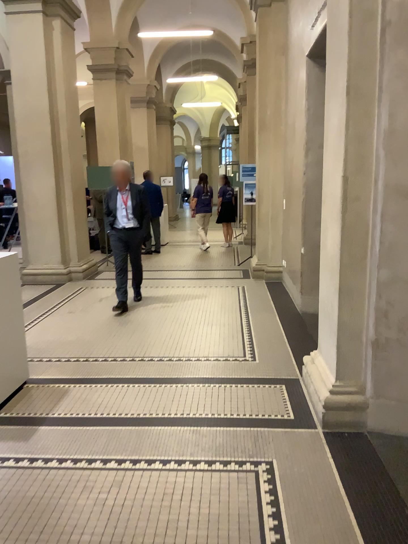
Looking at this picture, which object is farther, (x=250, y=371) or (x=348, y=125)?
(x=250, y=371)

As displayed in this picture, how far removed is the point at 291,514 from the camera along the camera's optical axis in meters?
2.01

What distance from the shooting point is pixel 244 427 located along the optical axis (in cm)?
273

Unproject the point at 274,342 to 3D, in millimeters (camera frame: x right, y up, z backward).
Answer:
(652, -699, -4160)

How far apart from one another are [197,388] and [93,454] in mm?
983

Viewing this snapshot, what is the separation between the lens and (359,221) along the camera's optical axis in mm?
2559

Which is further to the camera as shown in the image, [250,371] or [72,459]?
[250,371]

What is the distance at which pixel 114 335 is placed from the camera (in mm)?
4457

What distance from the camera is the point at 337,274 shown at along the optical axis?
2625mm

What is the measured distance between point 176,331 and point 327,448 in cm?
231

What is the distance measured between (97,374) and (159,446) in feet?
3.78

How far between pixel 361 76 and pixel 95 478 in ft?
8.23

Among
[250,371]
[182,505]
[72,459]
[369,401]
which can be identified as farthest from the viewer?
[250,371]

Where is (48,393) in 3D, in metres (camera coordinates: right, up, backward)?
(-1.09, -0.90, -3.20)

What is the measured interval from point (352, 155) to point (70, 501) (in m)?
2.27

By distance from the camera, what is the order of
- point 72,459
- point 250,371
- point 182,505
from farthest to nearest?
point 250,371 → point 72,459 → point 182,505

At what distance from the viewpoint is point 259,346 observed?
4070mm

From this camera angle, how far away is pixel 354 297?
2.63 metres

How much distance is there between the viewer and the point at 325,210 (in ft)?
8.64

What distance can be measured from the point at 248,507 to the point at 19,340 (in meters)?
2.00

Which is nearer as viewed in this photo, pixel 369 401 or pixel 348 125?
pixel 348 125

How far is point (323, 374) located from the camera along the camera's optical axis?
295cm

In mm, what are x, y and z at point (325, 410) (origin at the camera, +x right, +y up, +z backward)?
(735, -868, -2730)
